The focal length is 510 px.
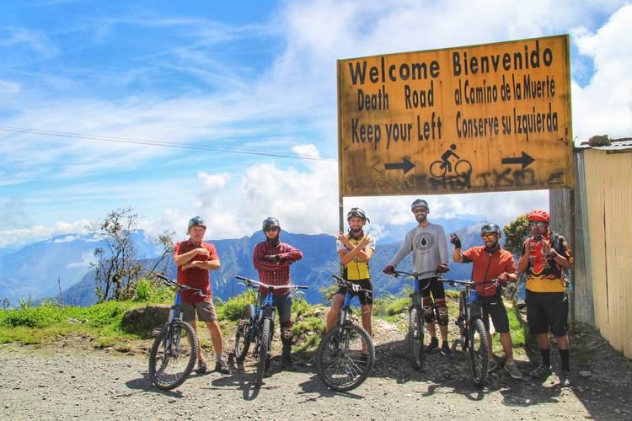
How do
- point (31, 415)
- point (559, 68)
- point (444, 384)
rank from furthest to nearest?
1. point (559, 68)
2. point (444, 384)
3. point (31, 415)

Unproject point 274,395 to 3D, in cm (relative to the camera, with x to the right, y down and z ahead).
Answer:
(-50, 222, 611)

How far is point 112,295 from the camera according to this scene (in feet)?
43.5

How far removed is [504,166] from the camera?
848cm

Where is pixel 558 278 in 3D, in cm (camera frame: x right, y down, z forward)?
(308, 86, 649)

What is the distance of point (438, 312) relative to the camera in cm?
728

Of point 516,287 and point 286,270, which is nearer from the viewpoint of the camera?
point 286,270

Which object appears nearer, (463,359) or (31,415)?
(31,415)

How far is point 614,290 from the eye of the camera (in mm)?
7551

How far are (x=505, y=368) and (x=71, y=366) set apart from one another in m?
6.18

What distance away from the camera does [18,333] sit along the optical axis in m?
9.30

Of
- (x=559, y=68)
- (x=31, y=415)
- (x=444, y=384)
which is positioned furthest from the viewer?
(x=559, y=68)

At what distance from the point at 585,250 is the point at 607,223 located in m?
1.14

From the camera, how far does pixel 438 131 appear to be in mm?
8680

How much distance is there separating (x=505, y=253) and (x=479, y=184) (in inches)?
81.8

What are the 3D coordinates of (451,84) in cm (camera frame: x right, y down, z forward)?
(231, -216, 873)

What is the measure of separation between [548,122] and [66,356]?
8734 mm

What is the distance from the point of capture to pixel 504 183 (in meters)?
8.46

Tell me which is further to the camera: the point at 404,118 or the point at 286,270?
the point at 404,118

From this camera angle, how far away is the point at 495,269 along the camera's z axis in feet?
21.7

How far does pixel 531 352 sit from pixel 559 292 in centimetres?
152

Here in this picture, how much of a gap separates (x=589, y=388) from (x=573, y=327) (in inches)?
100.0

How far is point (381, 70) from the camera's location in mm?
8883
